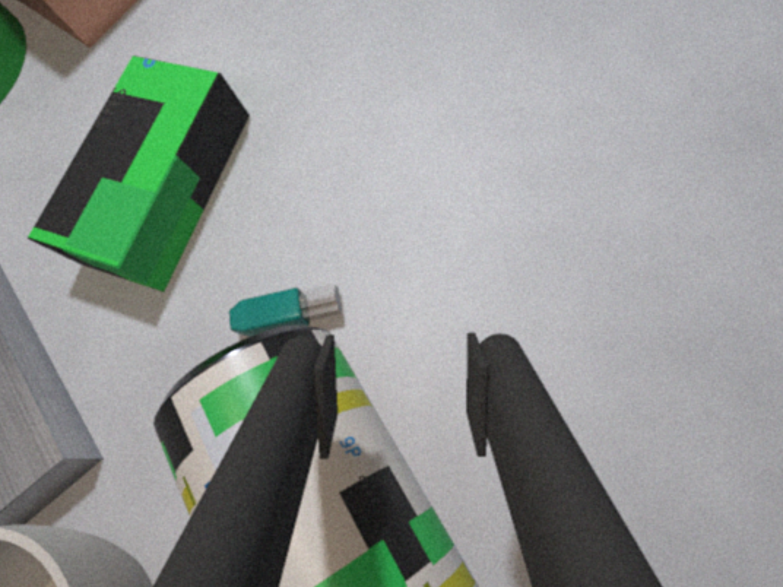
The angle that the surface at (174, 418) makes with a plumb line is 61 deg.
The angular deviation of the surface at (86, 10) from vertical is 0 deg.
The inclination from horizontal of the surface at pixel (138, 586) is 73 deg.
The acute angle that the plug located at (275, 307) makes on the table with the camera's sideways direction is 10 deg.
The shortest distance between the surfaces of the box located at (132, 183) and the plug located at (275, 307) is 3.9cm.
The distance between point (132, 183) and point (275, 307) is 8.1cm.
